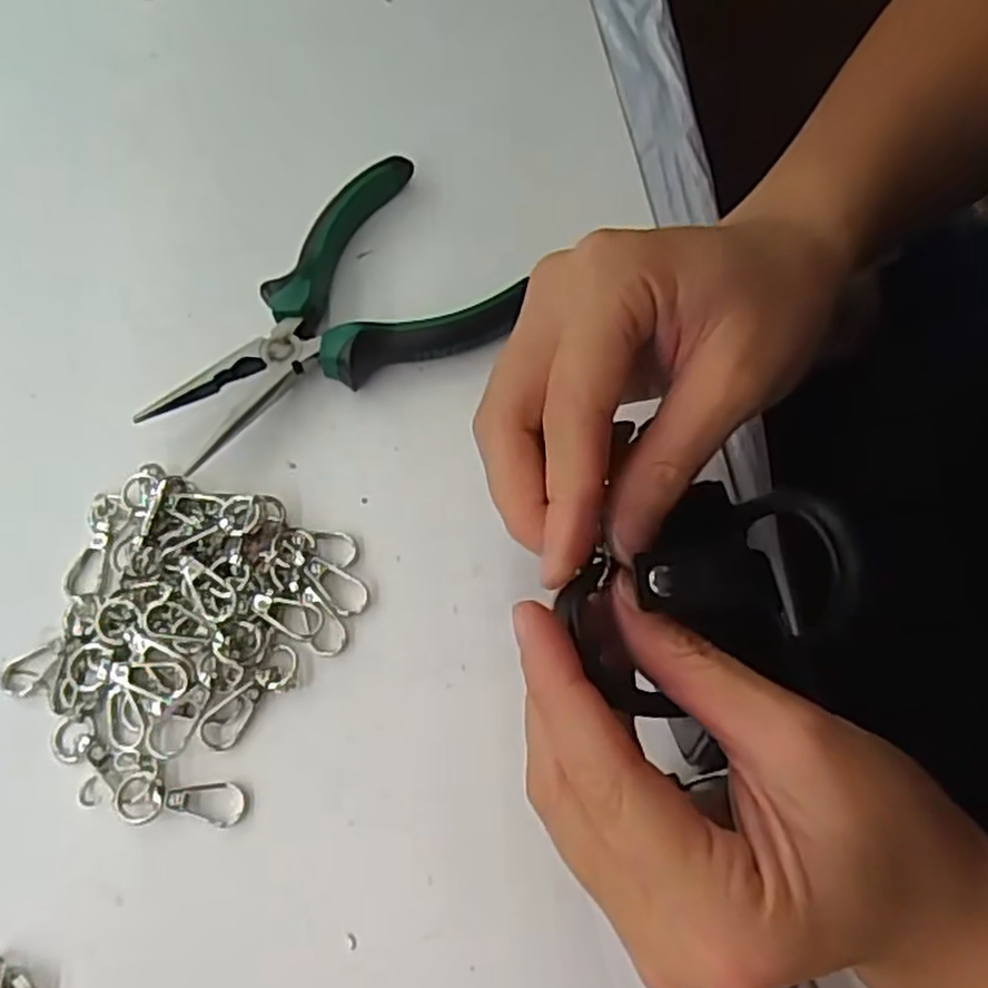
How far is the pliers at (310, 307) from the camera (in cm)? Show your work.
Edge pixels: (137, 422), (403, 156)
True size across the view ≈ 14.8 cm
Size in pixels = √((403 − 137)² + (422 − 156)²) = 376 px
Focal length ≈ 810 px
Depth = focal length × true size / size in pixels = 810 × 14.8 / 376 = 31.9 cm
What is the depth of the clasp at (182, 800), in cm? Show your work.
Edge pixels: (112, 798), (249, 802)
True size across the view ≈ 4.3 cm
Size in pixels = √((249 − 112)² + (802 − 798)²) = 137 px
Depth = focal length × true size / size in pixels = 810 × 4.3 / 137 = 25.4 cm
